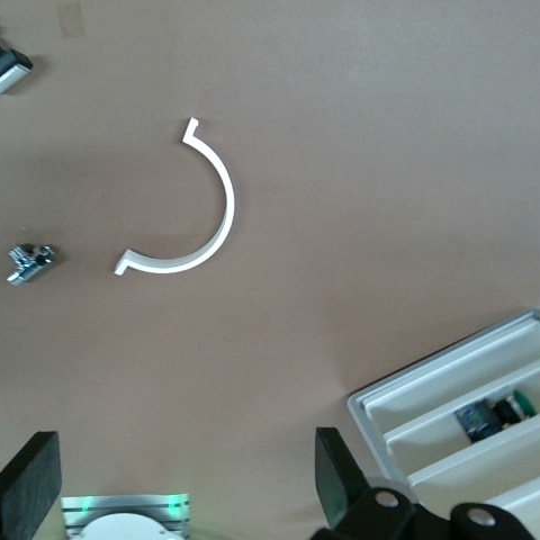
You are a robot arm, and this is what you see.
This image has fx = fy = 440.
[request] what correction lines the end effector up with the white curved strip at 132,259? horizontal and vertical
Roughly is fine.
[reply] The offset is 9 cm to the left and 5 cm up.
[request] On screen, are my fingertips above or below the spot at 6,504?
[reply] In the image, the fingertips are above the spot at 6,504.
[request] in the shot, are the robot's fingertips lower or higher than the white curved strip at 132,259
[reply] In the shot, the robot's fingertips appear lower than the white curved strip at 132,259.
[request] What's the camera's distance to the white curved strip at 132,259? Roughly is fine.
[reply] About 51 cm from the camera.
